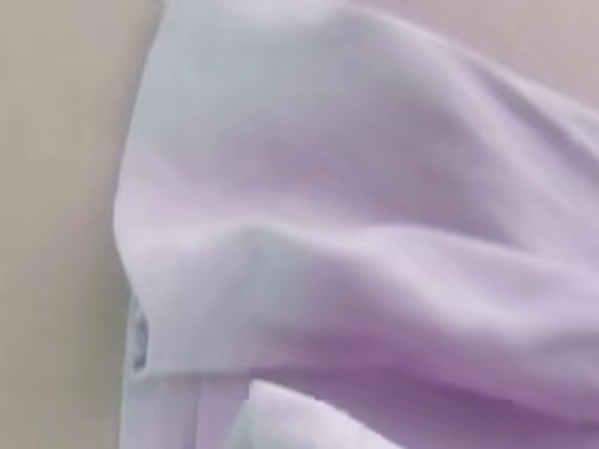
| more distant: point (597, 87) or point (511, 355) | point (597, 87) |
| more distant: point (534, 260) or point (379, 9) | point (379, 9) |
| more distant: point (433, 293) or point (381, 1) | point (381, 1) |
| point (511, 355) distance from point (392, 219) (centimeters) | 5.8 |
